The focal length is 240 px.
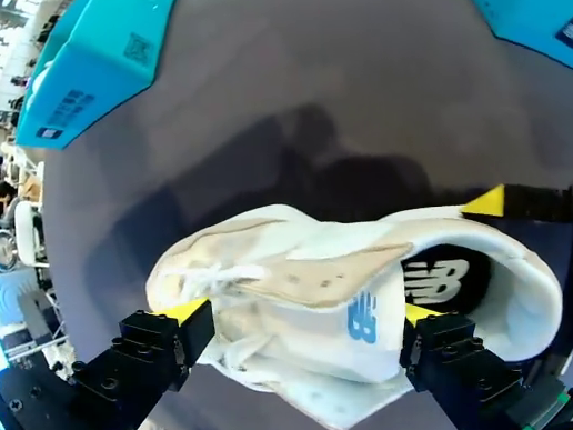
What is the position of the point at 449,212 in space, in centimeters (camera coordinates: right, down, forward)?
(11.7, -0.1, 14.0)

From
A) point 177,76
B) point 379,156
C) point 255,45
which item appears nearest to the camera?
point 379,156

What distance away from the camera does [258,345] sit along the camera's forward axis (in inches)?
4.33

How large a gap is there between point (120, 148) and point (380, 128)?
0.314m

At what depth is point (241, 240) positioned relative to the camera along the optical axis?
5.68 inches

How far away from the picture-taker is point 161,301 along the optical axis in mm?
140

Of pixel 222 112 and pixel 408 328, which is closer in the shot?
pixel 408 328

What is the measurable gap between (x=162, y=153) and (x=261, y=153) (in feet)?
0.397

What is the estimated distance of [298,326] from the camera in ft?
0.337

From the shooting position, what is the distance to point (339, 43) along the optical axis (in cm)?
16.8

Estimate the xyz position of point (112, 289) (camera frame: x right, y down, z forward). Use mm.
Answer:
(-274, 116, 281)

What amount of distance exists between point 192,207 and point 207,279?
119 millimetres

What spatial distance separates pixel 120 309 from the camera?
0.279 meters

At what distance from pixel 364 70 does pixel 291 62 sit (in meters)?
0.066

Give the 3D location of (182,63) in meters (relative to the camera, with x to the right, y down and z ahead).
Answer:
(-0.125, -0.177, 0.216)

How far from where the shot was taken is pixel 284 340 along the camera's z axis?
0.345 feet

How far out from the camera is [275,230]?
0.140 metres

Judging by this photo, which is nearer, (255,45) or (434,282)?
(434,282)

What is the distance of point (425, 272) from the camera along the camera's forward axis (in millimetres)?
126

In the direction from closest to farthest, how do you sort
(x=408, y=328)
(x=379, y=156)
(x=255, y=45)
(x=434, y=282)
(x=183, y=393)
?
(x=408, y=328), (x=434, y=282), (x=379, y=156), (x=255, y=45), (x=183, y=393)

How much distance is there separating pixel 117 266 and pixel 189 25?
0.345 metres

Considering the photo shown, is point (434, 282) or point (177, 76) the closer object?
point (434, 282)

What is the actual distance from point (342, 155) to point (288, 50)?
116 mm
